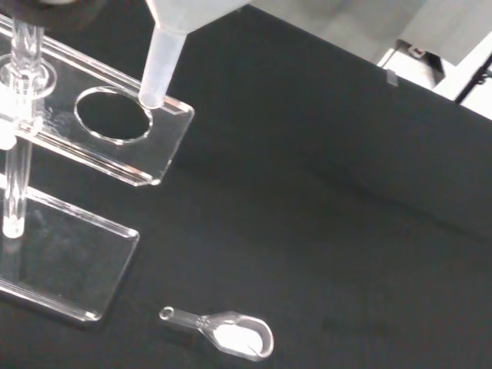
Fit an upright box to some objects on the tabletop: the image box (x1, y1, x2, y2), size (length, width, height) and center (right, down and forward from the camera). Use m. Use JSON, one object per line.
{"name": "clear glass scoop", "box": [159, 307, 274, 361], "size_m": [0.105, 0.029, 0.027], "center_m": [-0.025, 0.131, 0.424]}

